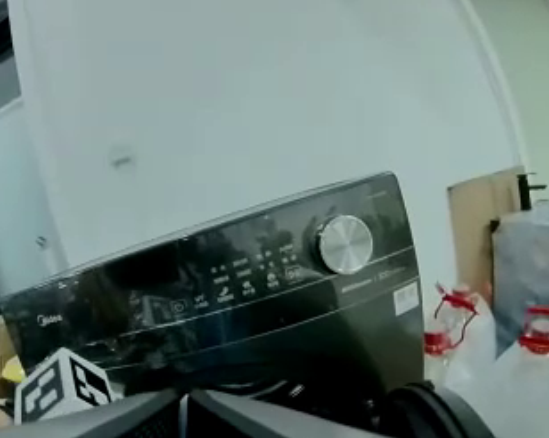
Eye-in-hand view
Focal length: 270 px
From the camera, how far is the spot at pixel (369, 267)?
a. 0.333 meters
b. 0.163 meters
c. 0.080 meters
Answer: a
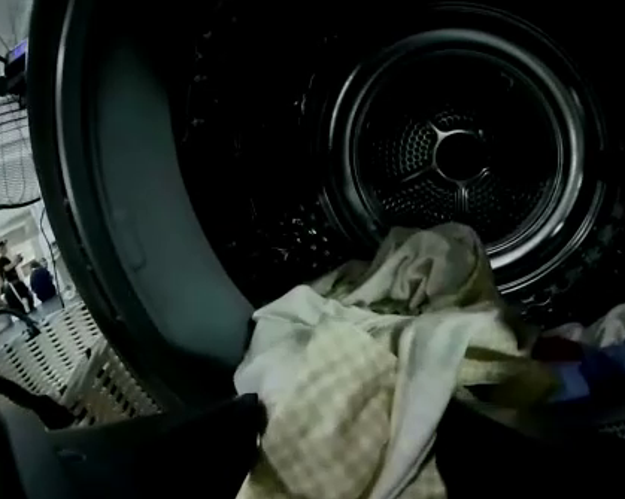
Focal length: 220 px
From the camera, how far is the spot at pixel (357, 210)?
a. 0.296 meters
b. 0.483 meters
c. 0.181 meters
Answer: b
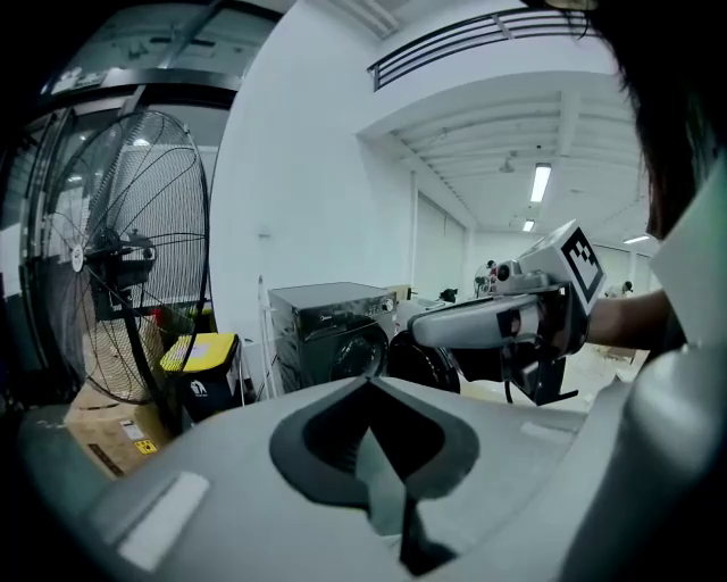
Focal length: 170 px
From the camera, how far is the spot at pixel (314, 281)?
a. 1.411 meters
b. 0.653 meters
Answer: a
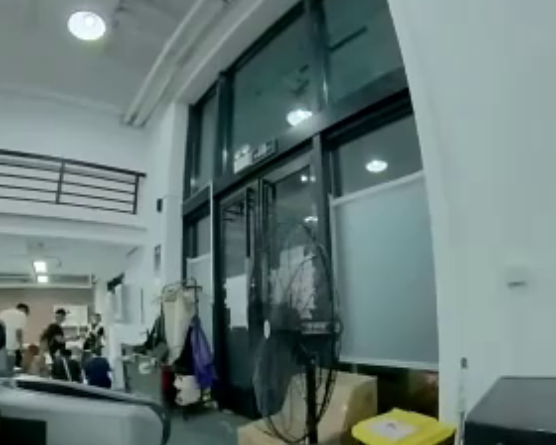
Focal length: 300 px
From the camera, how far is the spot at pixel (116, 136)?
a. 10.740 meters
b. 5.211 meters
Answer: b
